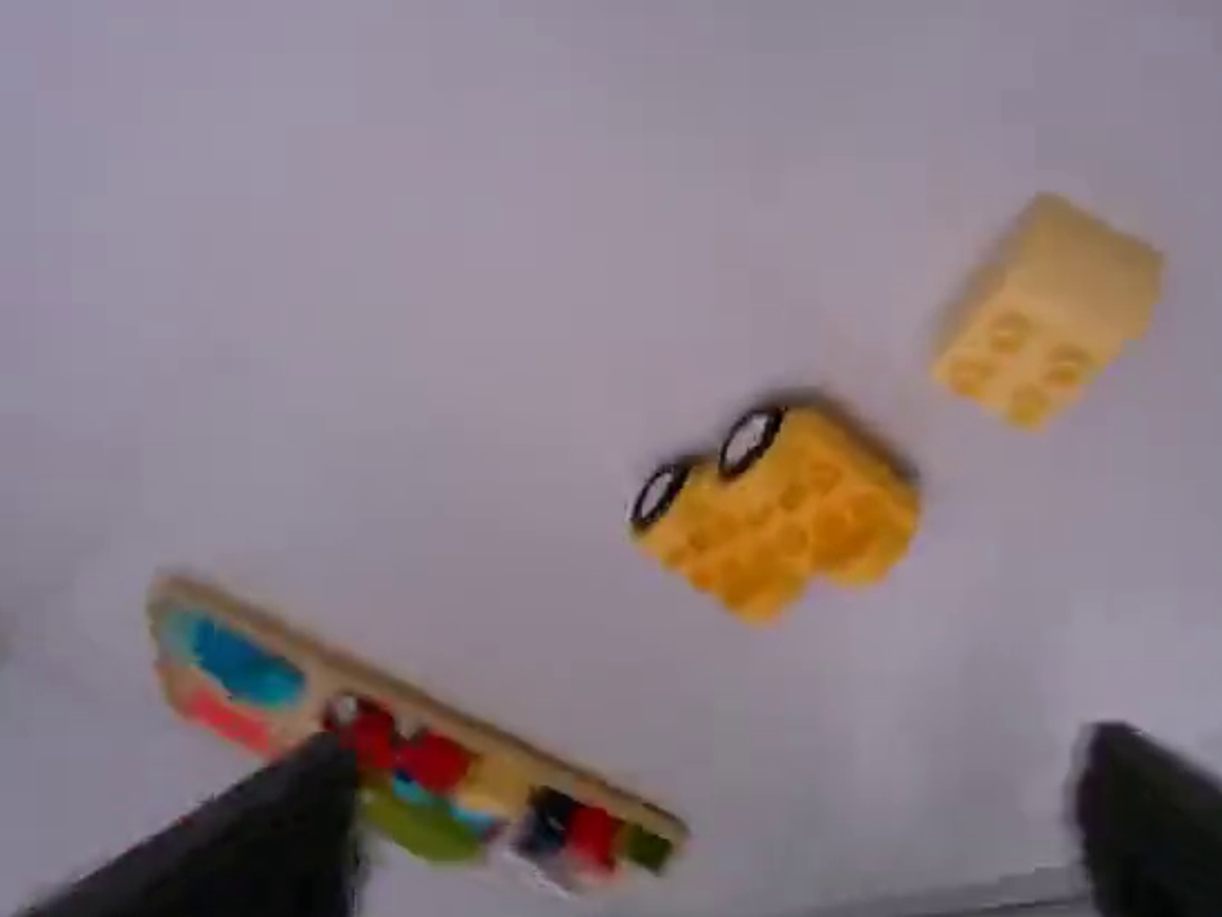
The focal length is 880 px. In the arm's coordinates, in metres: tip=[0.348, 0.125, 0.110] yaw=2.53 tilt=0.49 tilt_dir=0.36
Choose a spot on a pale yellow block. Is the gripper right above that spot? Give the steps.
Pale yellow block: at (1067, 288)
Spot straight below the gripper: (916, 122)
Gap right in the picture ~ 0.039 m
Gap up in the picture ~ -0.025 m
Picture right, in the arm's axes = (cos(yaw), sin(yaw)) = (cos(2.53), sin(2.53)) = (-0.819, 0.574)
Picture up, in the arm's axes = (-sin(yaw), cos(yaw)) = (-0.574, -0.819)
Move = gap right * picture right + gap up * picture up = 0.039 * (-0.819, 0.574) + (-0.025) * (-0.574, -0.819) = (-0.018, 0.043) m
New position = tip + move = (0.348, 0.125) + (-0.018, 0.043) = (0.330, 0.168) m
Length of the move = sqrt((-0.018)**2 + 0.043**2) = 0.047 m
Lined up (within 0.02 m)? 0.047 >= 0.02, so no
